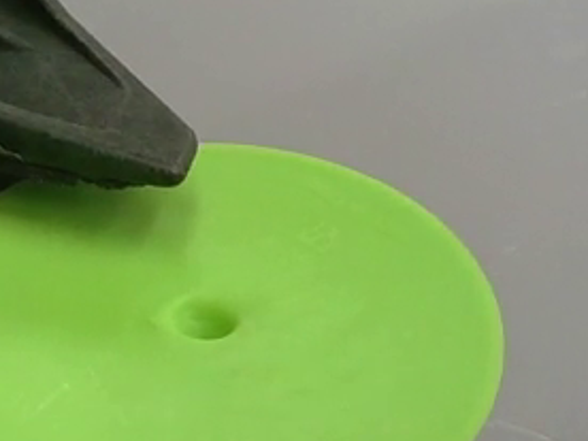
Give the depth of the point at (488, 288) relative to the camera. ~4.3 inches
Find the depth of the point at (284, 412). ~3.6 inches
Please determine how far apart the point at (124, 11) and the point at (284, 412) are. ~16.6 inches
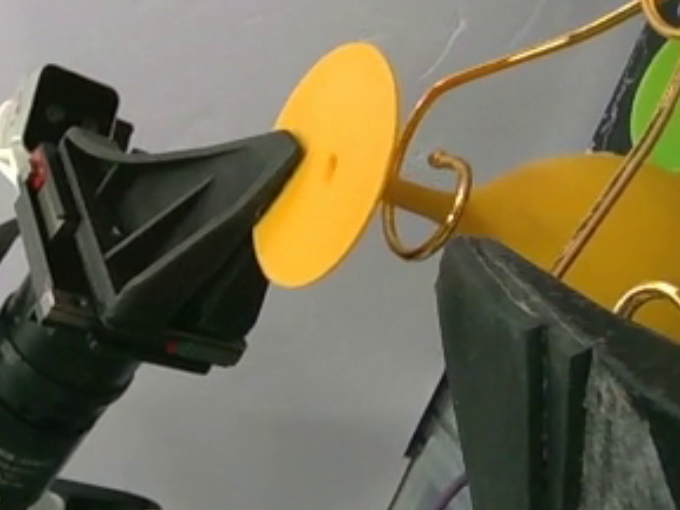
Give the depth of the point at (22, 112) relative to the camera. ~14.9 inches
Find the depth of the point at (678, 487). ~3.0 inches
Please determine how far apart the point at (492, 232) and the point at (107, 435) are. ~24.2 inches
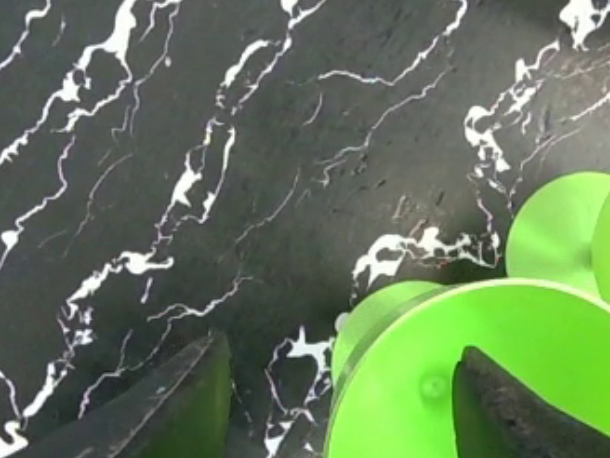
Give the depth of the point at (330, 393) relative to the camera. ~12.4 inches
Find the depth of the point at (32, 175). ~12.8 inches
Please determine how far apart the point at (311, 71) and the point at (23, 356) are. ~6.9 inches
